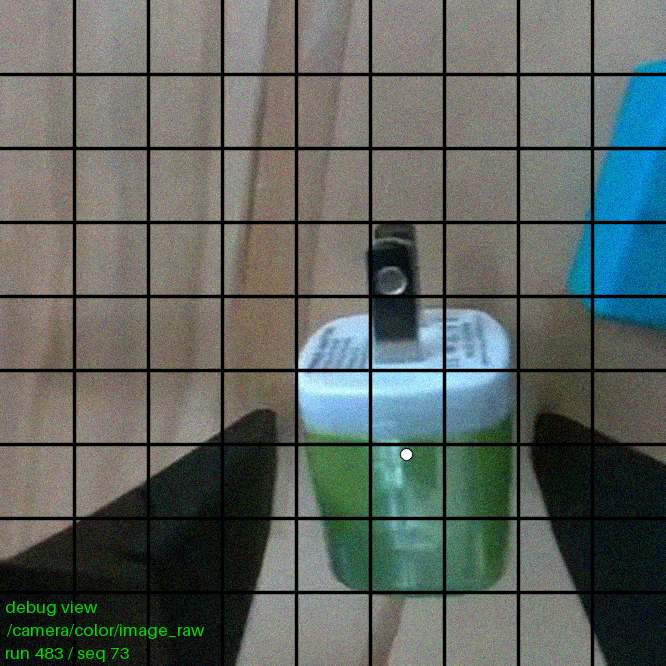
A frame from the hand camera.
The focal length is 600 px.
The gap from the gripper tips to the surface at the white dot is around 0.04 m.
